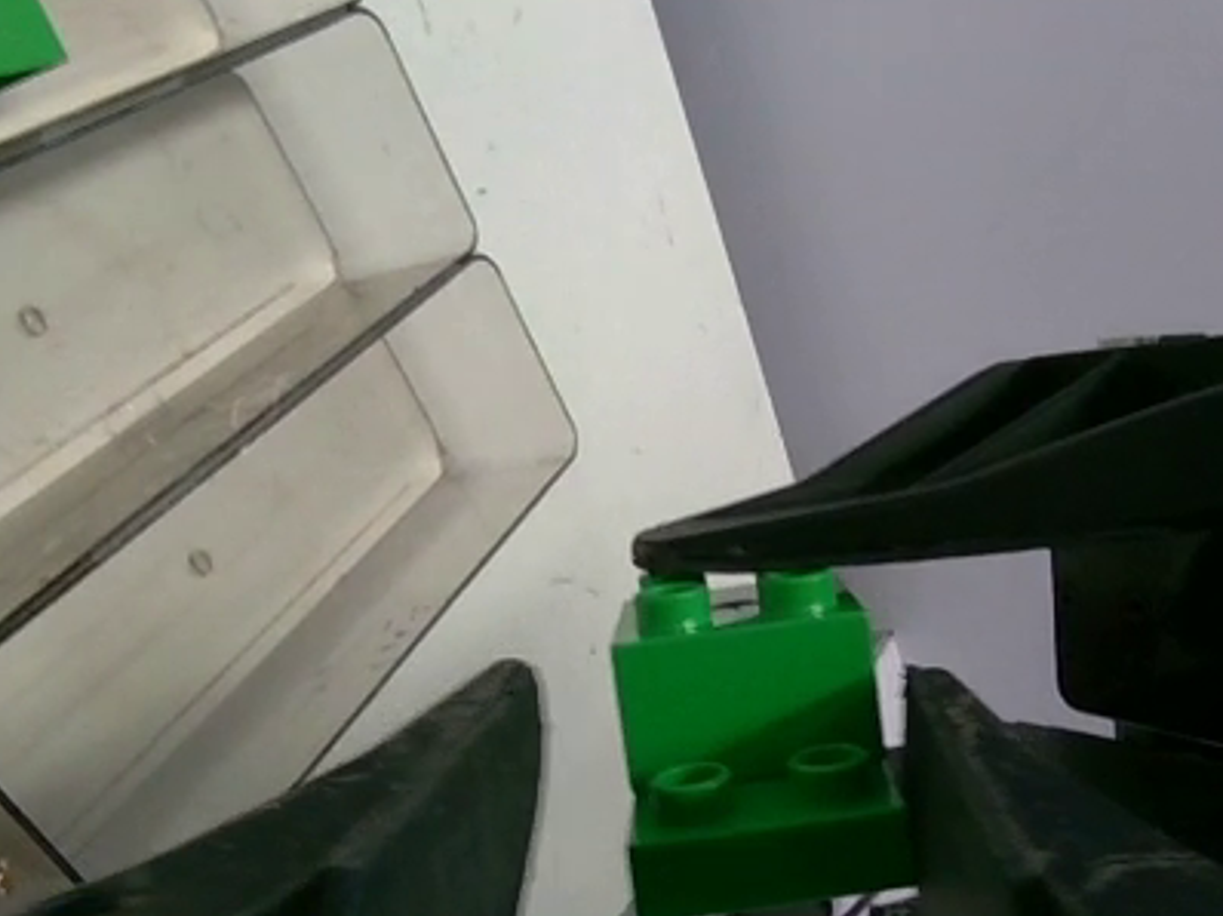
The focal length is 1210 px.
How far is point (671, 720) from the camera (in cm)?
14.6
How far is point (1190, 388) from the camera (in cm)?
17.3
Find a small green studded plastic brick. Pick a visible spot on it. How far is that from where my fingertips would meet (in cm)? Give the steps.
Where the fingertips would meet: pixel (717, 692), depth ≈ 14.9 cm
Small green studded plastic brick: pixel (766, 797), depth ≈ 14.1 cm
Forward = object depth - fingertip depth = 14.1 - 14.9 = -0.8 cm
Right of the fingertips ≈ 0.6 cm
Down from the fingertips ≈ 1.1 cm
Distance = √(forward² + right² + down²) = √((-0.8)² + 0.6² + 1.1²) = 1.5 cm
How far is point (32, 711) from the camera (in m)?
0.308
